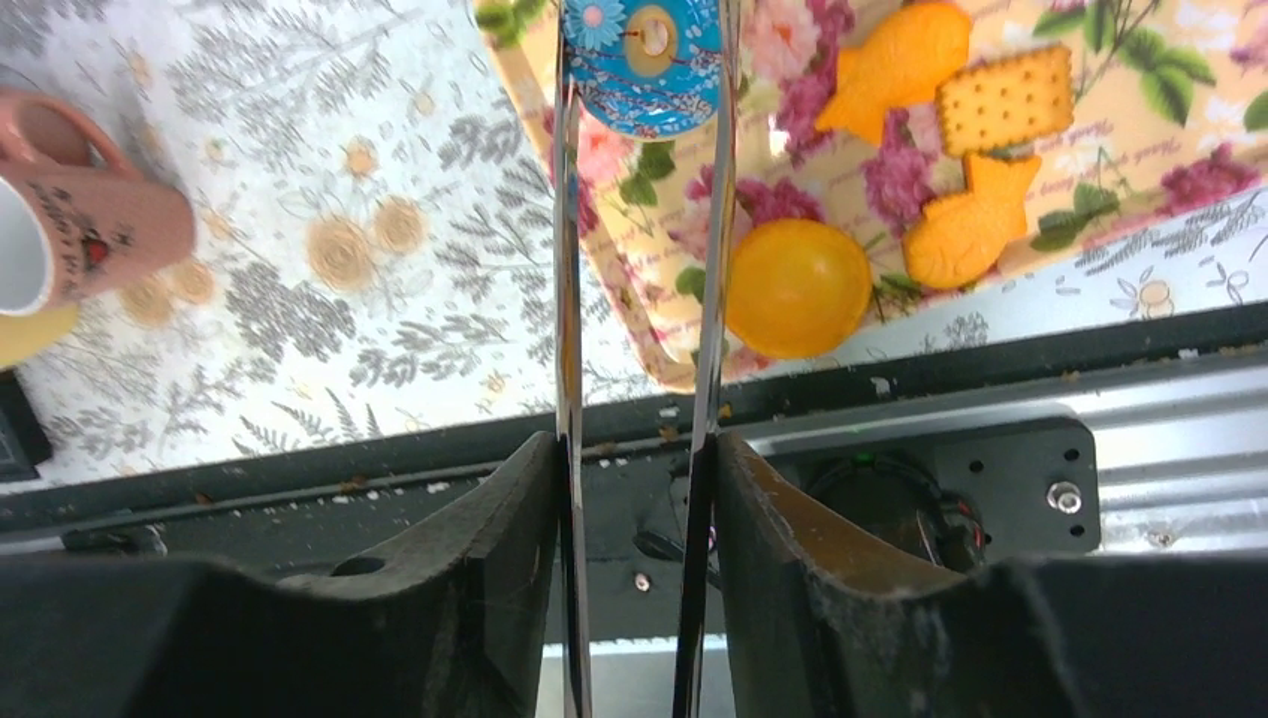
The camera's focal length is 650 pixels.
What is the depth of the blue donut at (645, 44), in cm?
17.2
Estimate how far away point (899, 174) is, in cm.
27.5
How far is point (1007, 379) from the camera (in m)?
0.31
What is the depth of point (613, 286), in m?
0.31
